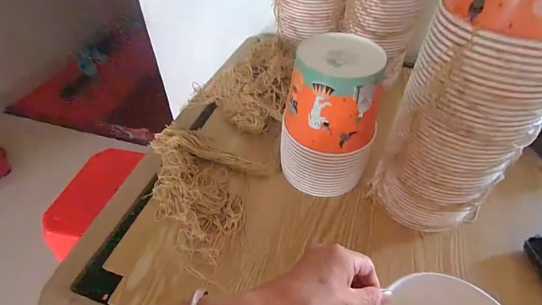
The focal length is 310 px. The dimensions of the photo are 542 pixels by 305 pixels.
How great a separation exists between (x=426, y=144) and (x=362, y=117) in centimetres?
9.5

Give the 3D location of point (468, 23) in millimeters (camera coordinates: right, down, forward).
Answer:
(201, -131, 313)

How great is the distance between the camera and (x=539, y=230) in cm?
51.6

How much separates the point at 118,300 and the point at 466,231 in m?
0.564

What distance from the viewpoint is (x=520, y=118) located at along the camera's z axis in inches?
13.38

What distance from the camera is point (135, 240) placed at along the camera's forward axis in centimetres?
51.1

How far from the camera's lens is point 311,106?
0.452 m

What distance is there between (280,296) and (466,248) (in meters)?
0.389

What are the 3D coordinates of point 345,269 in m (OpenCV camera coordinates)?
(0.067, 0.105, 0.276)

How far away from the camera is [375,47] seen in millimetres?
469

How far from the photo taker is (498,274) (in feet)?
1.521

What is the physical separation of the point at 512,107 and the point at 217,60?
0.776 meters

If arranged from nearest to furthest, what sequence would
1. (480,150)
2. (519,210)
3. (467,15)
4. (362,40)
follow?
(467,15), (480,150), (362,40), (519,210)

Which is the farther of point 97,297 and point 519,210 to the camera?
point 519,210

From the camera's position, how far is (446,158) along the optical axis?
0.404 metres

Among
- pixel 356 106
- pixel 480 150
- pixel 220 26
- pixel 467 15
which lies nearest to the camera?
pixel 467 15

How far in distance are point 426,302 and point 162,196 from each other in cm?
44.0

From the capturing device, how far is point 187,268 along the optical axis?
471mm

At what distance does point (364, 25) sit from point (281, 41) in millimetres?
224

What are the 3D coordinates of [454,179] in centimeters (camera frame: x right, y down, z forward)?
(25.3, 3.8, 42.4)

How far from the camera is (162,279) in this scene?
46.3 cm

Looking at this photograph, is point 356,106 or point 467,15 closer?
point 467,15

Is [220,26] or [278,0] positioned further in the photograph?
[220,26]
